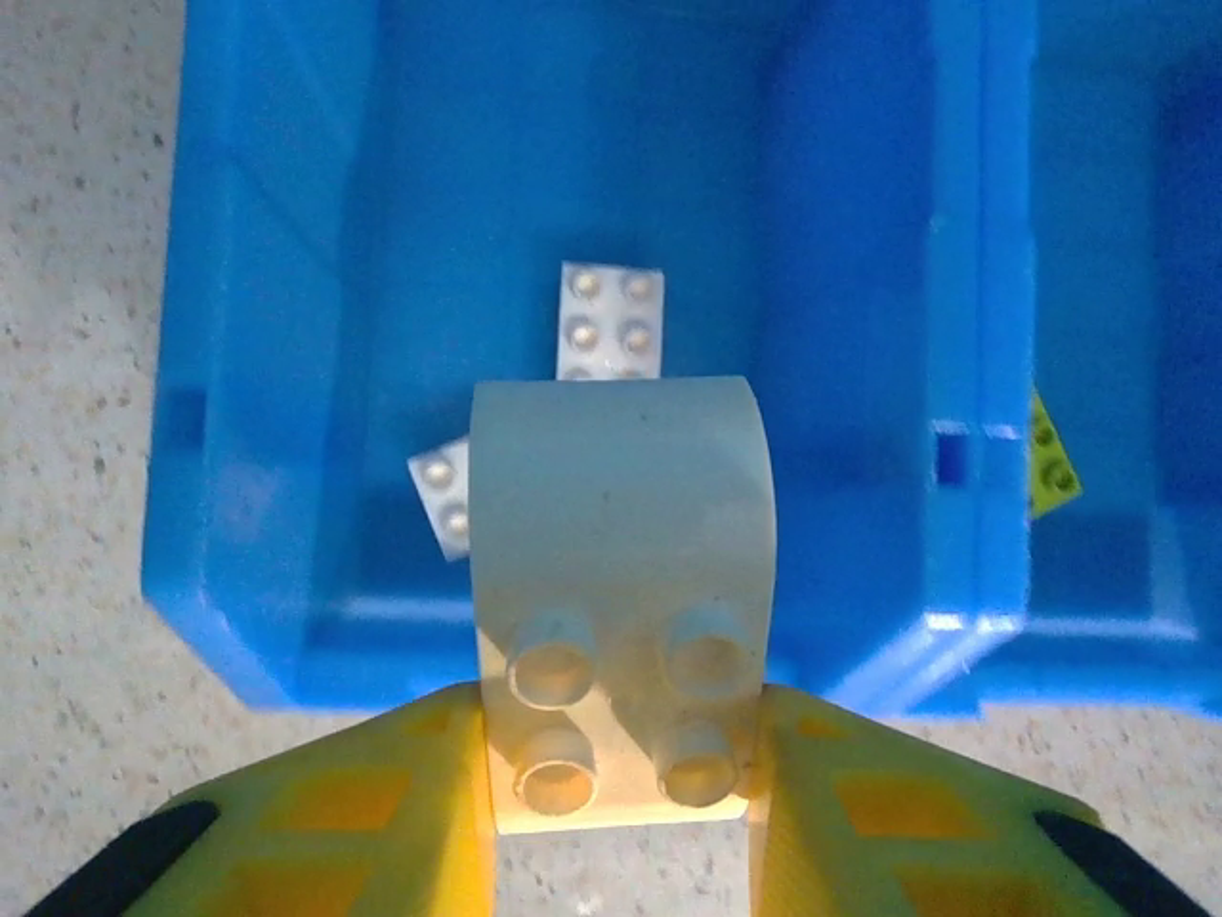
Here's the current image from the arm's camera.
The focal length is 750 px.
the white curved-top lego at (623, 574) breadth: 33 mm
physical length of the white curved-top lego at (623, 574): 55 mm
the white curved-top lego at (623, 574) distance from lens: 81 mm
